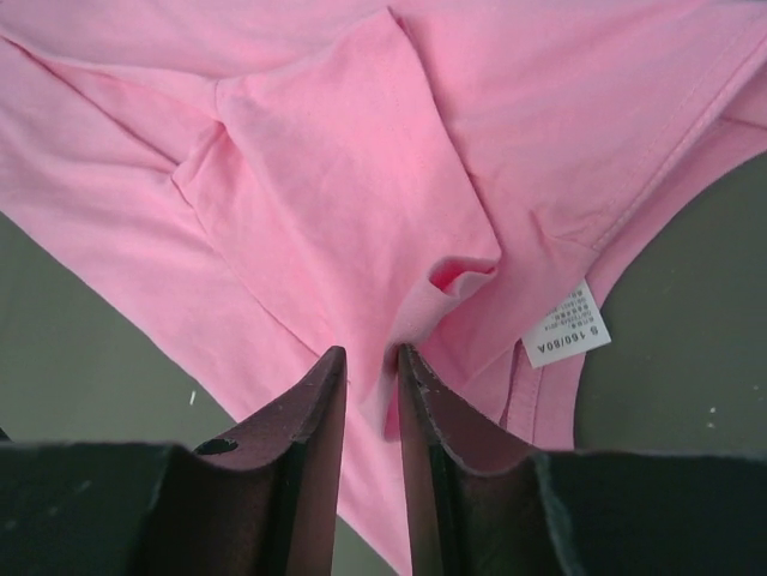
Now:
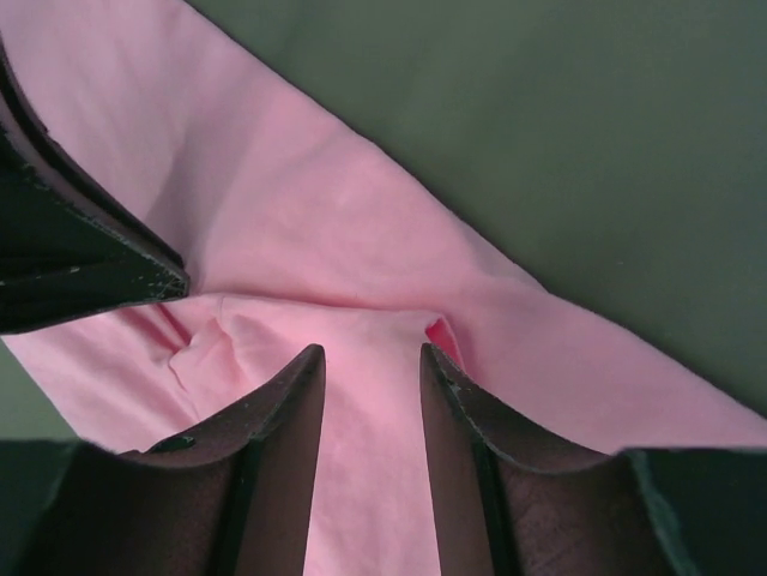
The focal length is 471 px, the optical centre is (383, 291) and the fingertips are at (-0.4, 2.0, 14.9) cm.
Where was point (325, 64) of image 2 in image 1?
out of view
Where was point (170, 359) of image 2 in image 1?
[173, 174]
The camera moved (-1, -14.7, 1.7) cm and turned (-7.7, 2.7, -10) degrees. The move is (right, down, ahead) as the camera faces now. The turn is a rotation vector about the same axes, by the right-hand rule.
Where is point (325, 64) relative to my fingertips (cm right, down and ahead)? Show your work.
Match in image 1: out of view, so can't triangulate
Depth: about 21.1 cm
Right of the camera = (x - centre x) * depth / focal length = (325 - 383) * 21.1 / 471 = -2.6 cm
Down from the camera = (y - centre y) * depth / focal length = (64 - 291) * 21.1 / 471 = -10.2 cm
Offset = (right, down, depth) - fingertips = (-2.6, -10.2, 21.1) - (-0.4, 2.0, 14.9) = (-2.2, -12.2, 6.2) cm
If I closed now, would that point be between the fingertips? no
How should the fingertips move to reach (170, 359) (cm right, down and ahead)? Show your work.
Match in image 1: (173, 174)
Lens distortion: small
Without the rotation = (173, 174) rotated by (7.7, -2.7, 10) degrees = (166, 61)
Parallax in y = 61 - 359 = -298 px
Pixels from centre = 61 - 291 = -230 px
Depth = (focal length * move down - pixels from centre * move ahead) / parallax = (471 * (-14.7) - (-230) * 1.7) / (-298) = (-6923.7 - (-391)) / (-298) = -6532.7 / (-298) = 21.9 cm
Right of the camera = (x - centre x) * depth / focal length = (170 - 383) * 21.9 / 471 = -9.9 cm
Down from the camera = (y - centre y) * depth / focal length = (359 - 291) * 21.9 / 471 = 3.2 cm
Offset = (right, down, depth) - fingertips = (-9.9, 3.2, 21.9) - (-0.4, 2.0, 14.9) = (-9.5, 1.2, 7.0) cm
If I closed now, would that point be between the fingertips? no
